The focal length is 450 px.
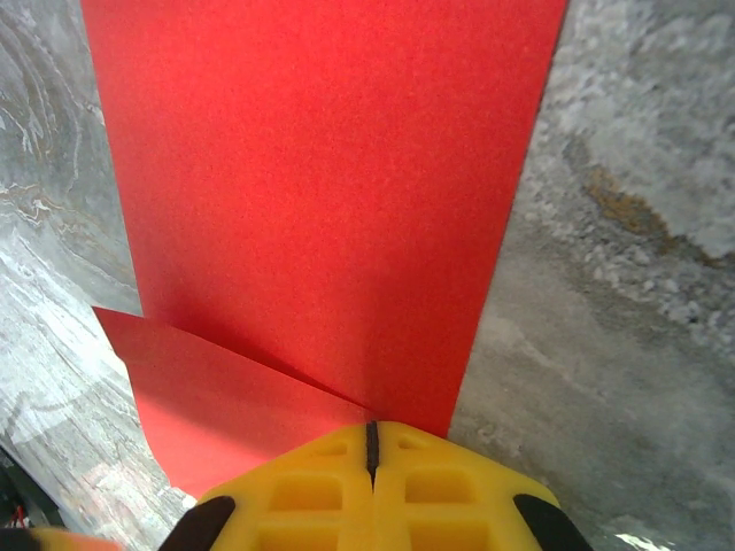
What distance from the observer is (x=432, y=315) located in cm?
7.5

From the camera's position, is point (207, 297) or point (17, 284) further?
point (17, 284)

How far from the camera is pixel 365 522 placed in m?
0.057

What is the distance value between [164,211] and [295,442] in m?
0.066

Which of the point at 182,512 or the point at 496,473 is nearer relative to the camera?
the point at 496,473

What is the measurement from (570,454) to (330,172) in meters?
0.060

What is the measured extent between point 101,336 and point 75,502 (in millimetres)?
239

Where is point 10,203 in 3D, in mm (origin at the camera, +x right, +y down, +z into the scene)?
(-140, -28, 173)

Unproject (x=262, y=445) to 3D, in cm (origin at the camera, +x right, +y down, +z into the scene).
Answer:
(-2.9, 4.6, 12.1)

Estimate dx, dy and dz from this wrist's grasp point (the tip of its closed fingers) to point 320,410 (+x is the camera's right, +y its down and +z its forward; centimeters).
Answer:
(-1.2, -0.5, 0.9)

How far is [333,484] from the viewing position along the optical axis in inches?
2.78

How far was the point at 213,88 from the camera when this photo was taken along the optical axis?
8.5 centimetres

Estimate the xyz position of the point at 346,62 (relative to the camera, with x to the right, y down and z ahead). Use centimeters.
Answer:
(-0.3, -3.2, 6.6)

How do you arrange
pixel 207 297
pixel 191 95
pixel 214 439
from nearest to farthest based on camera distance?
1. pixel 191 95
2. pixel 207 297
3. pixel 214 439

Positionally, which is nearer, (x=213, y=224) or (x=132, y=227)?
(x=213, y=224)

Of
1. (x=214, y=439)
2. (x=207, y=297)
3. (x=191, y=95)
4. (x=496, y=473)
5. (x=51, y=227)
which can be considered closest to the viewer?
(x=496, y=473)

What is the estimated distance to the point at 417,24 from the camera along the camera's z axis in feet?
0.192

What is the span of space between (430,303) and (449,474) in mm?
27

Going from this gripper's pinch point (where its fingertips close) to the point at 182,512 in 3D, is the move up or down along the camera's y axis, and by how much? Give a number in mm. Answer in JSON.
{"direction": "down", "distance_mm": 66}

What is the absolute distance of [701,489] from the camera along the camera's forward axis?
0.060 metres

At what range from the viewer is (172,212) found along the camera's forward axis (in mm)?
108

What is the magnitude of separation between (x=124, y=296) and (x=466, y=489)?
0.122 metres

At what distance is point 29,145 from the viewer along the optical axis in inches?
5.65

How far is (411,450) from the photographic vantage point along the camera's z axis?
78mm

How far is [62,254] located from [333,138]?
0.453ft

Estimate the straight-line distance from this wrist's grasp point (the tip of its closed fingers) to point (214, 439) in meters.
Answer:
0.064

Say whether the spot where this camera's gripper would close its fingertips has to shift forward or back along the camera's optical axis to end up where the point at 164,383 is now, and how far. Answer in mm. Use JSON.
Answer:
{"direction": "forward", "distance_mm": 42}
